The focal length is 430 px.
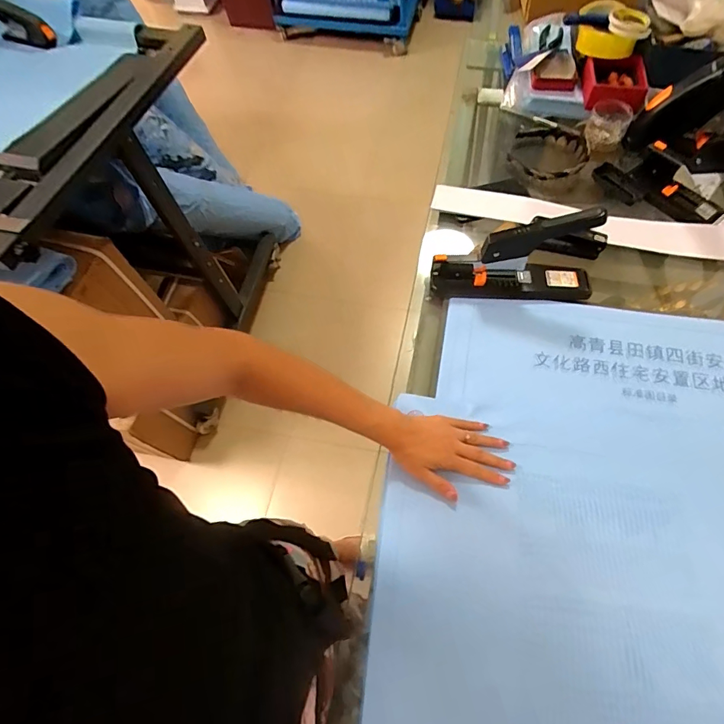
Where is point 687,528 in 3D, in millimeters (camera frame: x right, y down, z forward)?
(450, 231, 542)

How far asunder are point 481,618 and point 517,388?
33.2 cm

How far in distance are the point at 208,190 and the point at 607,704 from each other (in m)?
1.825

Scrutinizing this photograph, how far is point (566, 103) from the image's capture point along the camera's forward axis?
3.145 feet

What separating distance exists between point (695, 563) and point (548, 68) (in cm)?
103.6

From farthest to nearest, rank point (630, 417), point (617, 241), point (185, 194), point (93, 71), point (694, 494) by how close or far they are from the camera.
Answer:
point (185, 194) > point (93, 71) > point (617, 241) > point (630, 417) > point (694, 494)

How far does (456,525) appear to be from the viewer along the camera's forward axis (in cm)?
56.8

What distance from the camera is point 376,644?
1.752 ft

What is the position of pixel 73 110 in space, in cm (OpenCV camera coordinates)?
(-65.8, -58.5, 110.0)

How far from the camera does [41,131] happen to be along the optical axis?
1.000 metres

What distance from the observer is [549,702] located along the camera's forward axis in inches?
18.00

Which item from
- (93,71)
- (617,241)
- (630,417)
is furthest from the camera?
(93,71)

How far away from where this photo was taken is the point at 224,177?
204.4cm

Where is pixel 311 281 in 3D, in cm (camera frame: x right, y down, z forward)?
(-23.1, -39.7, 217.9)

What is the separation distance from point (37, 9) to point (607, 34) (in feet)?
4.616

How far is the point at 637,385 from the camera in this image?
2.129ft

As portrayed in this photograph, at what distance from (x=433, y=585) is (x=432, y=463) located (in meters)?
0.152

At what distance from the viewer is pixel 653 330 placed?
679 mm

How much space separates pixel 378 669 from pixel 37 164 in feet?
3.675

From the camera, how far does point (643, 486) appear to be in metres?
0.587

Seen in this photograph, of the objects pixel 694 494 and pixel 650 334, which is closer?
pixel 694 494

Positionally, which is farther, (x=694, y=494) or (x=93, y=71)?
(x=93, y=71)

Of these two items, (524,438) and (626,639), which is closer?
(626,639)
